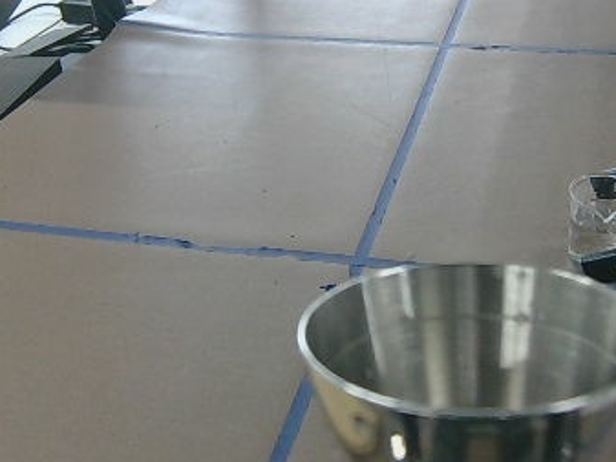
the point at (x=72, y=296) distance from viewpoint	0.621 m.
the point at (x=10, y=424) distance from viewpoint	0.527 m.
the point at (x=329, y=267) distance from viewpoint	0.619 m.
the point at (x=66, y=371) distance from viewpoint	0.558 m.
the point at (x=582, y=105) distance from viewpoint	0.785 m.
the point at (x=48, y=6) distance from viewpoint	1.353 m.
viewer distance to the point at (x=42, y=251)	0.672 m.
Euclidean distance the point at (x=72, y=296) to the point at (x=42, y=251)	0.069 m.
